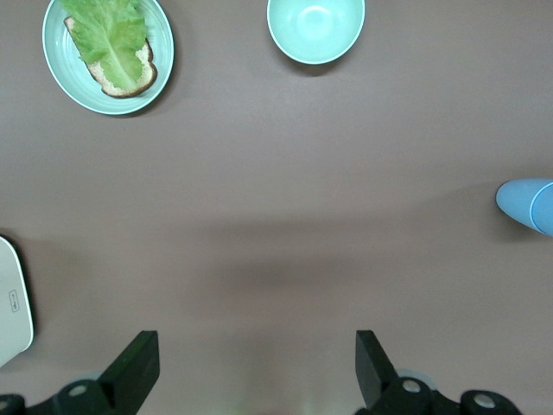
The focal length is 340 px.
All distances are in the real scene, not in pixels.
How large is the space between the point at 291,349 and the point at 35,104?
2.004ft

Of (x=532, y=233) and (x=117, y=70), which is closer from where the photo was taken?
(x=117, y=70)

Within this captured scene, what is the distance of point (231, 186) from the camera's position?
1.851 feet

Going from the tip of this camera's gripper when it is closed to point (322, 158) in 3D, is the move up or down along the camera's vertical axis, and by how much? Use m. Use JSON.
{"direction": "up", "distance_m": 0.149}

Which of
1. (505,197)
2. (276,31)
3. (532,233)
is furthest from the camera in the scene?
(532,233)

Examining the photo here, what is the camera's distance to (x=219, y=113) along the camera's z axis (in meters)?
0.541

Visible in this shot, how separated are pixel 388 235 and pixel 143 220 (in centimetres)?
42.4

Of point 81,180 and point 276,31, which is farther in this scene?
point 81,180

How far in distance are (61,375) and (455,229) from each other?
78.4 cm

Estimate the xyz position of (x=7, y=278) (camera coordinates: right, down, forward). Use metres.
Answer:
(-0.459, 0.114, 0.561)

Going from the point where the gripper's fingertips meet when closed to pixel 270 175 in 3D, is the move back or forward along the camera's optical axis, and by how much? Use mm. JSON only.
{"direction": "forward", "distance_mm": 395}

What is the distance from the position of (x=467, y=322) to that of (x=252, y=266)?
15.84 inches

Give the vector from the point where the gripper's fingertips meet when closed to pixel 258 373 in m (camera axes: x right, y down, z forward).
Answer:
(-0.028, 0.245, 0.469)

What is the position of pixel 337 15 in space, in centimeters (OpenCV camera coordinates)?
(8.7, -29.3, 49.7)

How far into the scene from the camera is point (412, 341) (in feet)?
2.006

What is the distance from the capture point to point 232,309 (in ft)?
1.995

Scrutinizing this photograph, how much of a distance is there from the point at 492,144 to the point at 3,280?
2.750ft

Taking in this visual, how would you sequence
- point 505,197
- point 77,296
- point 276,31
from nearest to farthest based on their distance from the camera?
point 276,31, point 505,197, point 77,296

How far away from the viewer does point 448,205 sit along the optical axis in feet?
1.841

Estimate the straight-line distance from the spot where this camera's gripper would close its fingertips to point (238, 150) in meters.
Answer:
0.424

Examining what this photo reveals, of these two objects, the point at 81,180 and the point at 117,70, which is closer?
the point at 117,70

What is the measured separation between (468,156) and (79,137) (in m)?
0.645

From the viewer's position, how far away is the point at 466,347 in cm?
61.1

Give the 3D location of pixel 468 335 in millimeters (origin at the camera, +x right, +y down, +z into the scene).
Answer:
(346, 226, 606)

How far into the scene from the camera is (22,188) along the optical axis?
57.4 cm

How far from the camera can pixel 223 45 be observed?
1.709 feet

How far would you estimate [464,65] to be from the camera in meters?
0.517
